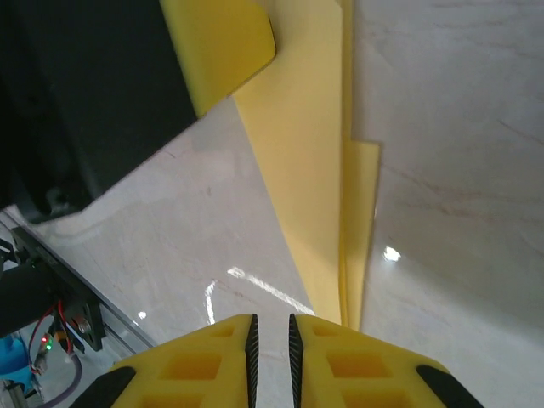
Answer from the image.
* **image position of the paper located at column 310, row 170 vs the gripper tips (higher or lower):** Higher.
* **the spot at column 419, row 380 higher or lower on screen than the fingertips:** Lower.
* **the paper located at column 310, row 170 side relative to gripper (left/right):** Right.
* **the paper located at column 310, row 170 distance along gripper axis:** 4 cm.
